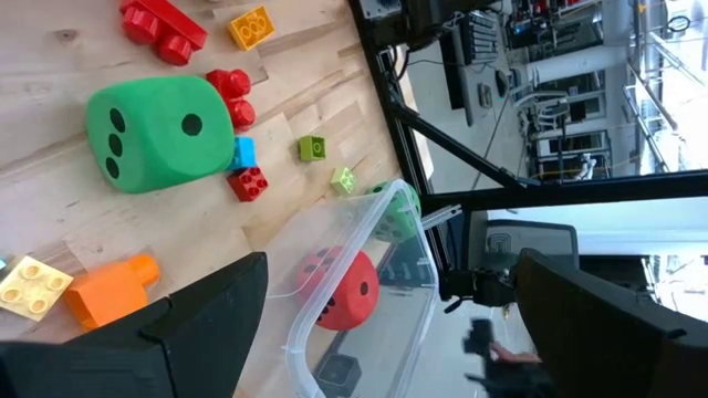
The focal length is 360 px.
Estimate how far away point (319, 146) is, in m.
0.495
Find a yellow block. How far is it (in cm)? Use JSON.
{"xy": [35, 283], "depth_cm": 23.0}
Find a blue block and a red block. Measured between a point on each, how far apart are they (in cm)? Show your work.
Blue block: pixel (245, 145), depth ≈ 37.1 cm
Red block: pixel (247, 180), depth ≈ 38.4 cm
Difference in the image plane ≈ 3.6 cm
Depth difference = 38.4 - 37.1 = 1.3 cm
Straight-line distance = √(difference in the image plane² + depth difference²) = √(3.6² + 1.3²) = 3.8 cm
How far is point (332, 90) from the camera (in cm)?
57.2
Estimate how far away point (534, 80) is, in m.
5.153
